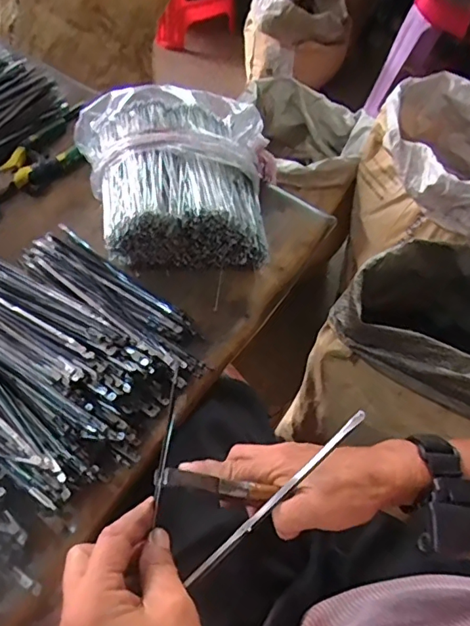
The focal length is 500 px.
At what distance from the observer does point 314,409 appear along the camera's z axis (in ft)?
2.445

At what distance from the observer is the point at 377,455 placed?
36.9cm

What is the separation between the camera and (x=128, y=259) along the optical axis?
53.4 centimetres

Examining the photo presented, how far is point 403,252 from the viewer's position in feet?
2.294

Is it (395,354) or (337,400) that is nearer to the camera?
(395,354)

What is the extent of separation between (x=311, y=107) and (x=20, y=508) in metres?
1.038

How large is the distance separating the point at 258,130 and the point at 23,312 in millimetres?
348

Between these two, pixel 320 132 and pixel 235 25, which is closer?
pixel 320 132

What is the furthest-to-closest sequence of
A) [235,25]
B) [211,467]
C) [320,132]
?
1. [235,25]
2. [320,132]
3. [211,467]

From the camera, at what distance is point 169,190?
49.8 centimetres

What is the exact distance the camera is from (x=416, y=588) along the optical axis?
1.325ft

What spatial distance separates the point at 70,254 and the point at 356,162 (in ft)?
1.919

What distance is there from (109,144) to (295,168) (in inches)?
17.84

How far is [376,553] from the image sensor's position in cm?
44.1

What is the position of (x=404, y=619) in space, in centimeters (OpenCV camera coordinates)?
(12.2, 22.0, 35.6)

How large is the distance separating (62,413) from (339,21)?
172.6 centimetres

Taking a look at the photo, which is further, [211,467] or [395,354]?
[395,354]

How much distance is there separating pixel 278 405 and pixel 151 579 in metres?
0.919

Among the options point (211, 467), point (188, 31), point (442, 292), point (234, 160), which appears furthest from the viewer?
point (188, 31)

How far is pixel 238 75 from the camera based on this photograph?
2.057m

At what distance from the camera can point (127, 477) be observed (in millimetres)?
427

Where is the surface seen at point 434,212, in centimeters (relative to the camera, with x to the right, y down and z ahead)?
(31.5, -15.9, 78.3)

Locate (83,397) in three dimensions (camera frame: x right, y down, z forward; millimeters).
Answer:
(-128, 72, 422)
